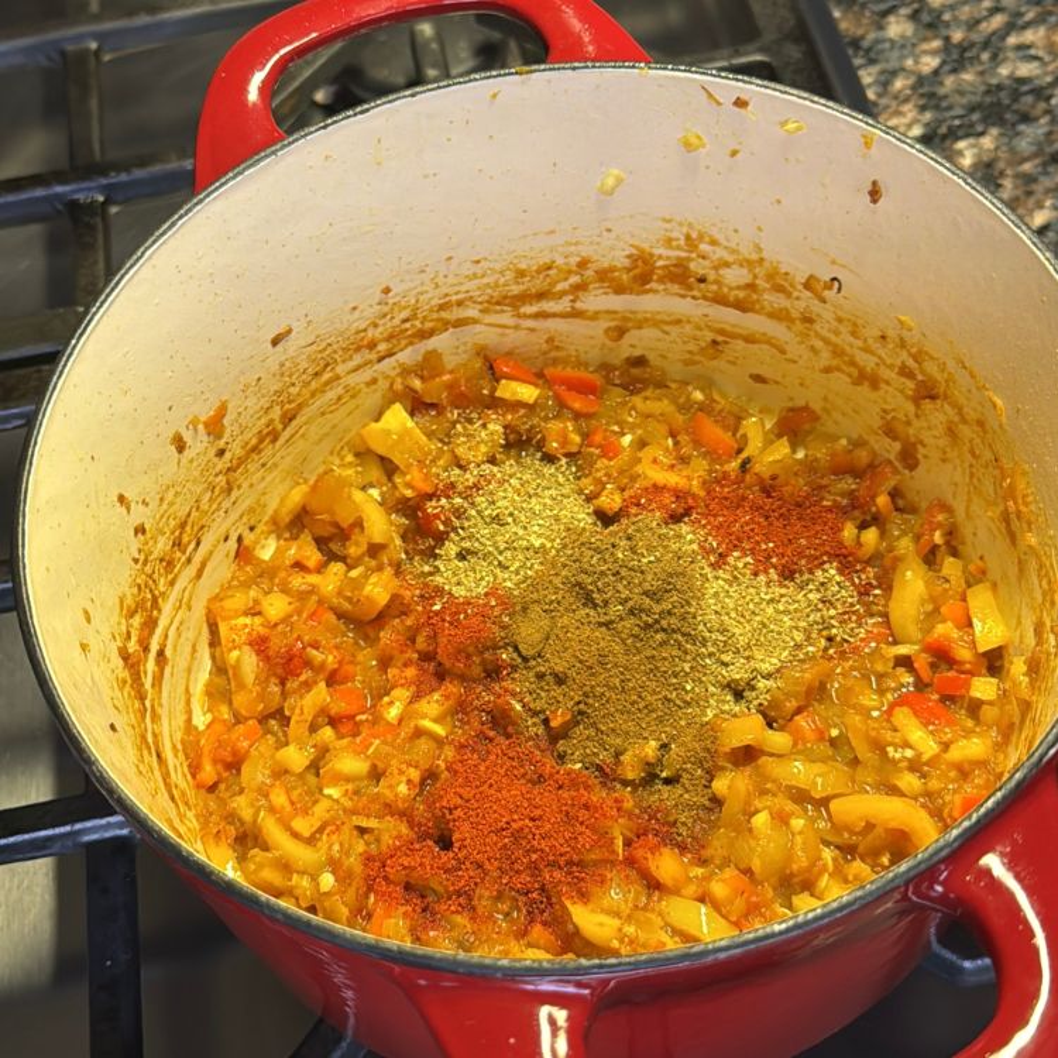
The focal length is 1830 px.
Ignore everything else; how wide is the cooked vegetable mixture at <593, 670>? Reply in plain English. The real-world width of the cooked vegetable mixture at <593, 670> is close to 21.2 centimeters.
Let me know whether the red chili powder mound at <502, 827> exceeds 3 centimeters in width. Return a boolean. true
Estimate how far from the lens the red chili powder mound at <502, 827> is. Reply in plain English. The red chili powder mound at <502, 827> has a depth from the camera of 45.4 centimeters.
